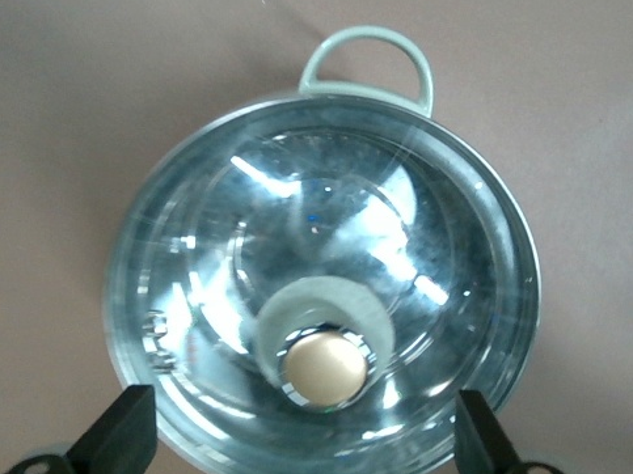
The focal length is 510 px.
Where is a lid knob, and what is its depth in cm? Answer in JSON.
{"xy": [323, 368], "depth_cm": 21.9}
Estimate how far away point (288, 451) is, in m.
0.312
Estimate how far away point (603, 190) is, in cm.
41.0
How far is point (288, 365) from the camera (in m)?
0.219
